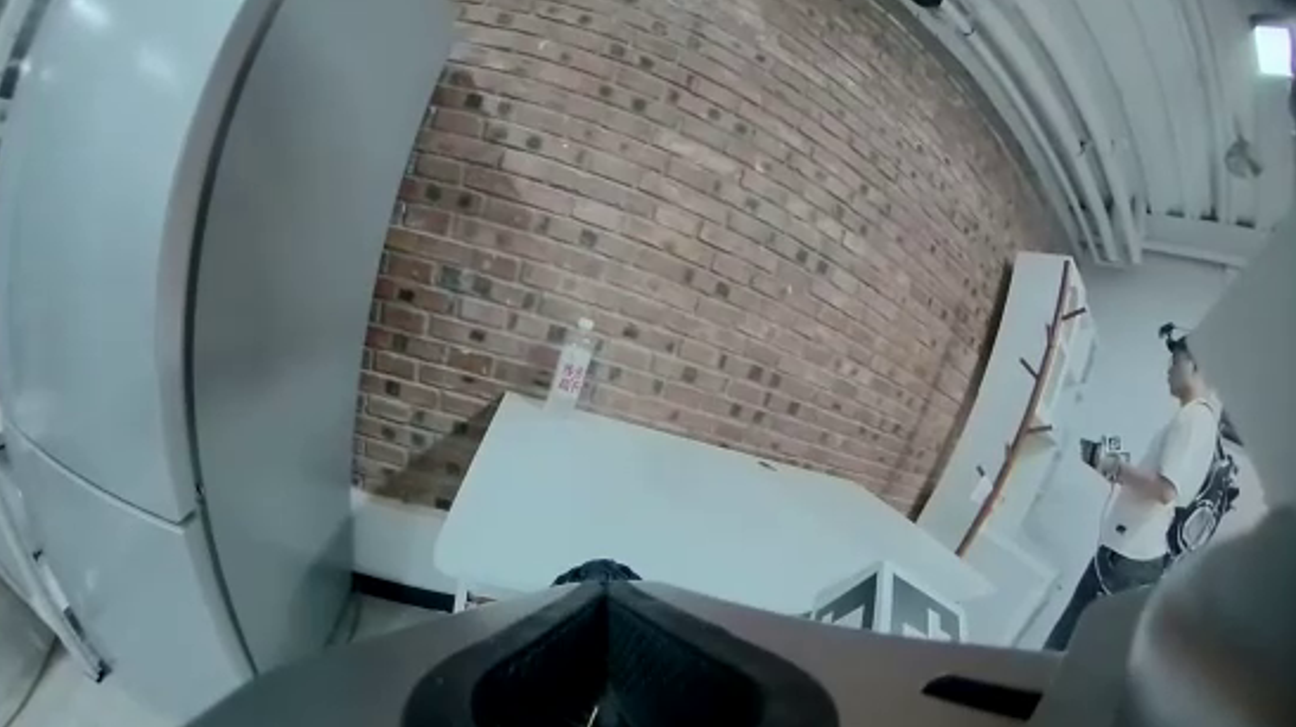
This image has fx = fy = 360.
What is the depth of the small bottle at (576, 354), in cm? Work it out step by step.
True size ≈ 19.7 cm
Edge pixels: (561, 409), (587, 320)
Size in the image = √((587 - 561)² + (409 - 320)²) = 93 px
Distance = focal length × true size / size in the image = 360 × 19.7 / 93 = 76.3 cm
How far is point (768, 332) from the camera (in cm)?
90.4
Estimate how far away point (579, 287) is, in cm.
79.9
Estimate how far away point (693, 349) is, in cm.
88.8
